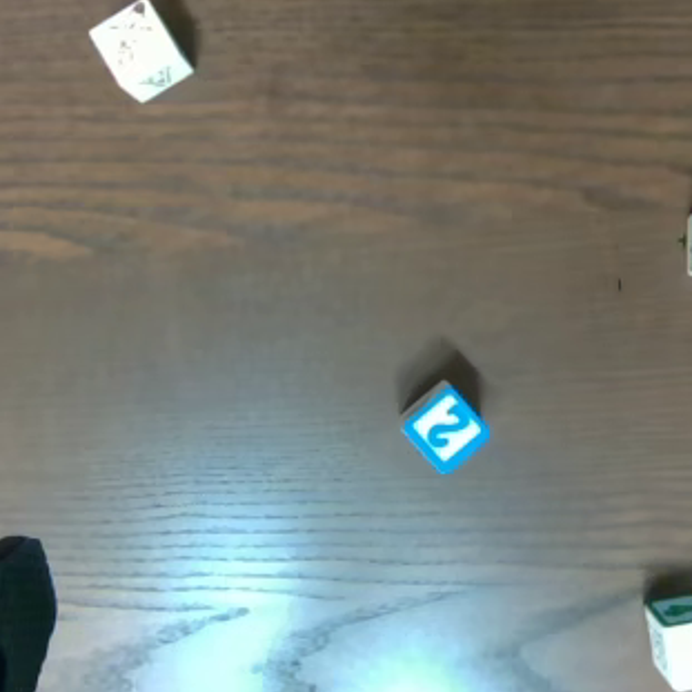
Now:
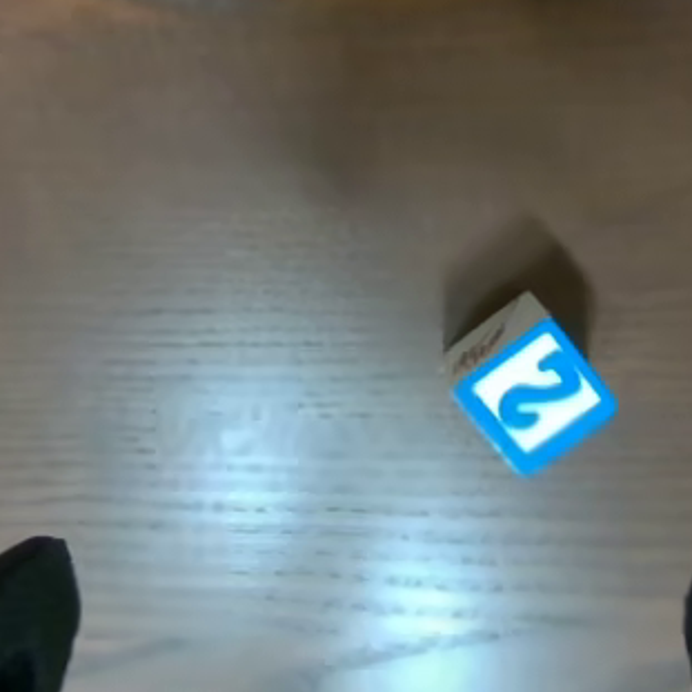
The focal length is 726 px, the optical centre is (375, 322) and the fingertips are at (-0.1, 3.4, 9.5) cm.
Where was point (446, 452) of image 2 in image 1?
[404, 475]
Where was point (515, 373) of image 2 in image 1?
[435, 417]
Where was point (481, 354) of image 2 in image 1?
[417, 410]
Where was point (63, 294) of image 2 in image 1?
[181, 392]
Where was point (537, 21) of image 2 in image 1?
[439, 237]
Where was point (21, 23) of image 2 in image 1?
[171, 247]
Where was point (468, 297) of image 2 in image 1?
[411, 383]
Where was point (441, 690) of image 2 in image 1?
[411, 638]
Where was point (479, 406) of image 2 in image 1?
[416, 435]
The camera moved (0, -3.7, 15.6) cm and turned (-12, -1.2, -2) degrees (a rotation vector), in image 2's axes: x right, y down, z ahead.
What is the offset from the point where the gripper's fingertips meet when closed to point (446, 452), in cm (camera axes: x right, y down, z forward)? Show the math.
Same point in image 1: (404, 475)
Lens distortion: small
Corrected for the turn = (404, 475) rotated by (12, 1.2, 2) degrees = (416, 322)
Parallax in y = 322 - 452 = -130 px
Pixels from centre = 322 - 322 = 0 px
Depth = (focal length · move down - pixels from centre · move ahead) / parallax = (726 · (-3.7) - 0 · 15.6) / (-130) = (-2686.2 - 0) / (-130) = -2686.2 / (-130) = 20.7 cm
Right of the camera = (x - centre x) · depth / focal length = (446 - 375) · 20.7 / 726 = 2.0 cm
Down from the camera = (y - centre y) · depth / focal length = (452 - 322) · 20.7 / 726 = 3.7 cm
From the fingertips = (right, down, depth) - fingertips = (2.0, 3.7, 20.7) - (-0.1, 3.4, 9.5) = (2.1, 0.3, 11.2) cm
Would the fingertips close on that exact spot? no
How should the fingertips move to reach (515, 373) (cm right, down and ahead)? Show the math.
Same point in image 1: (435, 417)
Lens distortion: small
Corrected for the turn = (435, 417) rotated by (12, 1.2, 2) degrees = (449, 267)
Parallax in y = 267 - 373 = -106 px
Pixels from centre = 267 - 322 = -55 px
Depth = (focal length · move down - pixels from centre · move ahead) / parallax = (726 · (-3.7) - (-55) · 15.6) / (-106) = (-2686.2 - (-858)) / (-106) = -1828.2 / (-106) = 17.2 cm
Right of the camera = (x - centre x) · depth / focal length = (515 - 375) · 17.2 / 726 = 3.3 cm
Down from the camera = (y - centre y) · depth / focal length = (373 - 322) · 17.2 / 726 = 1.2 cm
From the fingertips = (right, down, depth) - fingertips = (3.3, 1.2, 17.2) - (-0.1, 3.4, 9.5) = (3.4, -2.2, 7.7) cm
Would the fingertips close on that exact spot? no
